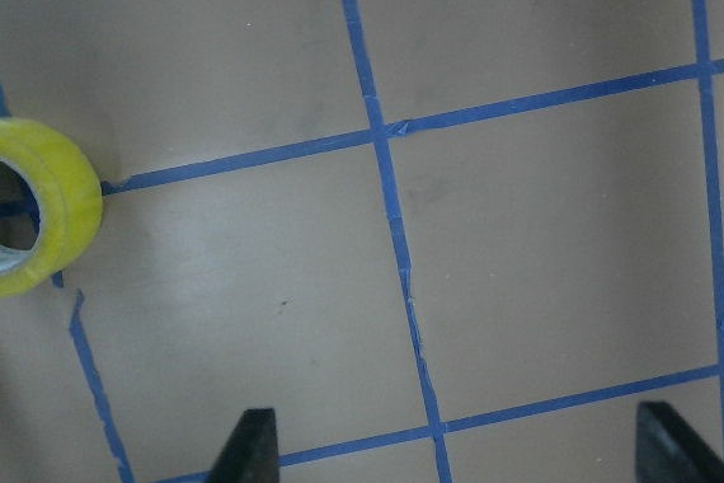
**Is the roll located at the right of the gripper, in this picture? (Y/N)**
N

**How far should I advance the hand so its fingertips are level with the roll? Use a full sentence.**
The approach depth from the fingertips to the roll is about 21.6 cm.

**Seen from my wrist camera, is the roll above or below my line, and how far? Use a full sentence.**
The up/down move of the end effector in its own frame that lines it up with the roll is 5.0 cm up.

